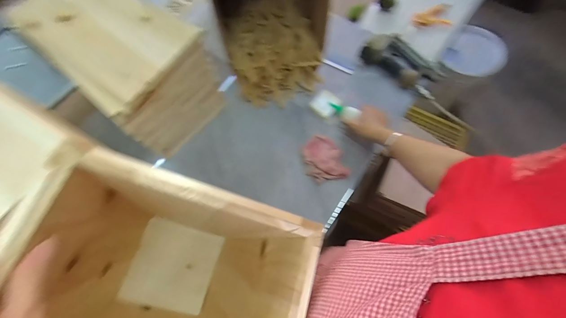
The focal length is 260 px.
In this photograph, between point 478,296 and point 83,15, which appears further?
point 83,15

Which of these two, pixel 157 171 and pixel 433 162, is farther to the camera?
pixel 433 162

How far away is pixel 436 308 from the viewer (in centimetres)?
19.3

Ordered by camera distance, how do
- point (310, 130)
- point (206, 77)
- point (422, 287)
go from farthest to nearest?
1. point (310, 130)
2. point (206, 77)
3. point (422, 287)

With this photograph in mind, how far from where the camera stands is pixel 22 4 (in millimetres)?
592

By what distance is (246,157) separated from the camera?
0.75 meters

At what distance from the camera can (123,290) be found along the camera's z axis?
53.5cm

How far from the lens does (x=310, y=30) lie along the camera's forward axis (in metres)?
0.80

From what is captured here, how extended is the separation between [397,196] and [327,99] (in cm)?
34.4

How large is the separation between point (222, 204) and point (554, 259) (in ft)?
0.82

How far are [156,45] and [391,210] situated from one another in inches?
30.96

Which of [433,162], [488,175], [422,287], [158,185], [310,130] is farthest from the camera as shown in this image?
[310,130]

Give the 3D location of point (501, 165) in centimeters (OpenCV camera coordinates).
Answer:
(25.0, 0.7, 29.4)

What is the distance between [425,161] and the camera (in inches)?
18.72

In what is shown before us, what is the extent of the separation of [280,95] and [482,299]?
704 millimetres

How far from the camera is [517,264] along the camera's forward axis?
0.580 feet

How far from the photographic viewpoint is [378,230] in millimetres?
1146

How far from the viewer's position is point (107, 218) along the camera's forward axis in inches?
12.94

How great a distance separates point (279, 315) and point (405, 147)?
0.38m

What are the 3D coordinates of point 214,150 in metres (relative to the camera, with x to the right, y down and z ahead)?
(-0.198, -0.024, 0.739)

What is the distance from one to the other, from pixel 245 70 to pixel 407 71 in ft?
1.64

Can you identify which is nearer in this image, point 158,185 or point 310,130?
point 158,185

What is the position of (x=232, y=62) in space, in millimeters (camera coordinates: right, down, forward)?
(-139, -265, 704)
